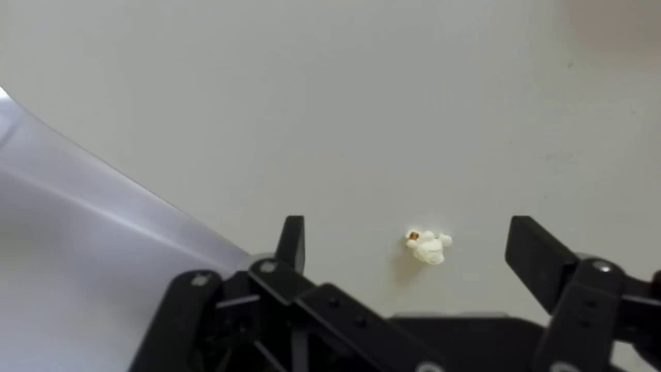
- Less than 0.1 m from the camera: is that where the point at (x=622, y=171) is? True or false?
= False.
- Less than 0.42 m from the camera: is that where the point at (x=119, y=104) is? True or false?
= True.
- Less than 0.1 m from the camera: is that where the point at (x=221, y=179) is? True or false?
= False.
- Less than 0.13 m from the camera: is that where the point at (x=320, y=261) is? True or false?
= False.
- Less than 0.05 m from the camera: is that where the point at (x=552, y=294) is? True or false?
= False.
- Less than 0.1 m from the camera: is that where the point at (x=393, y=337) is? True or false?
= True.
